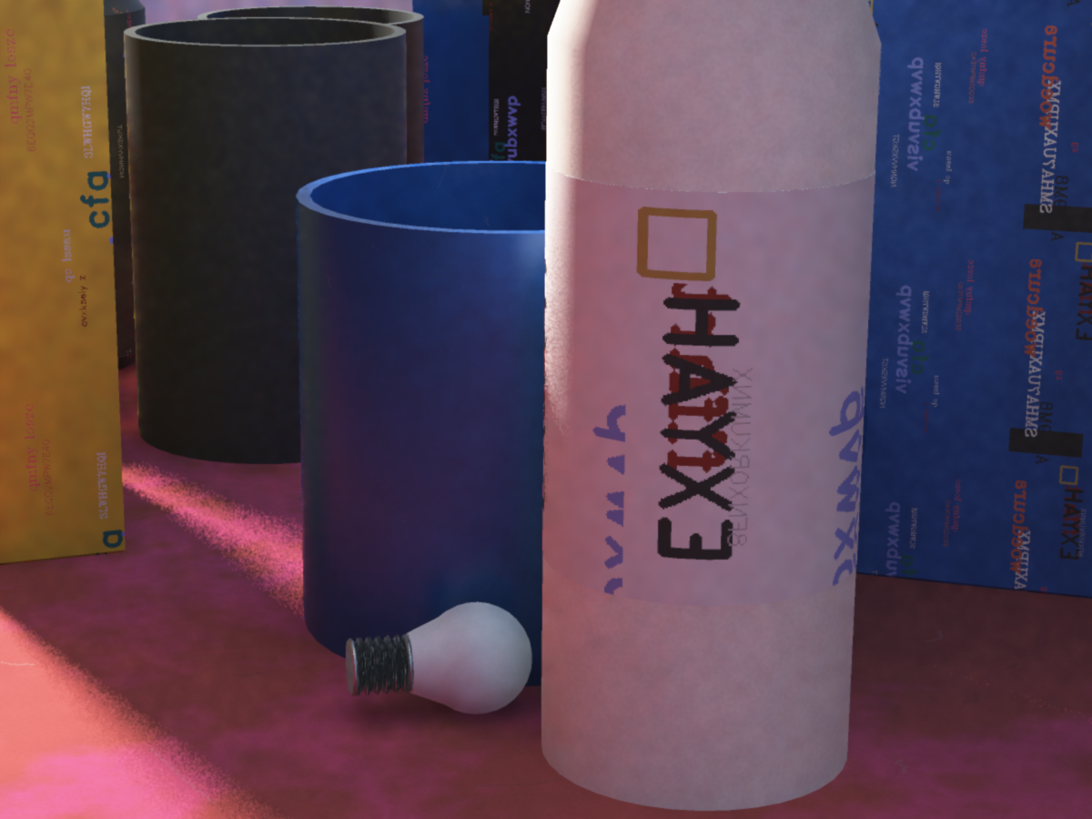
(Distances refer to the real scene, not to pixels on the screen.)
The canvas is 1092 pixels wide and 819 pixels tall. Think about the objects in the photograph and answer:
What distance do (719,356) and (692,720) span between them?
0.224ft

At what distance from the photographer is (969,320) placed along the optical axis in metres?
0.530

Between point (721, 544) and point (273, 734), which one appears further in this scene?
point (273, 734)

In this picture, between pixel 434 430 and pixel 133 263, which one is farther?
pixel 133 263

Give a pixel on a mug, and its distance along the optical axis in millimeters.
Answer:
(237, 210), 620 millimeters

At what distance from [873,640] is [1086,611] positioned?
0.181 feet

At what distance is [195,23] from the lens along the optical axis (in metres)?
0.672

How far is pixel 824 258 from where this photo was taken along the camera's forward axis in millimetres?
405

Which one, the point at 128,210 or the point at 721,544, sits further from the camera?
the point at 128,210

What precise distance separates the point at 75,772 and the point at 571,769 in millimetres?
94

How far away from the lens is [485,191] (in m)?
0.544

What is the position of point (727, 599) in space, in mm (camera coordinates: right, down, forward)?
(33, 34, 414)

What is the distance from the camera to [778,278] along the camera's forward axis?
0.401m

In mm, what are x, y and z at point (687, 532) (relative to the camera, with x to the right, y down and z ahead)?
(25, 22, 411)

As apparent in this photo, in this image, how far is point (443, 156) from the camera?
86.5 centimetres

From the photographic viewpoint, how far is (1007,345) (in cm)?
52.9

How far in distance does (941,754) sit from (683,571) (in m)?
0.075

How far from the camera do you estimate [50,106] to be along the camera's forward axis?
1.740 feet
